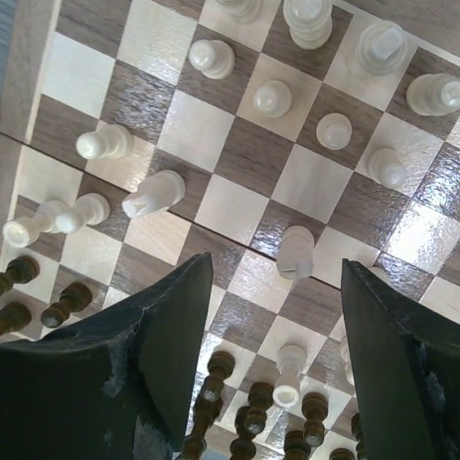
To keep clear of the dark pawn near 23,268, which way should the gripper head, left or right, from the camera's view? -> Right.
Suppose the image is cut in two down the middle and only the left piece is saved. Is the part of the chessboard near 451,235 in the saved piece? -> No.
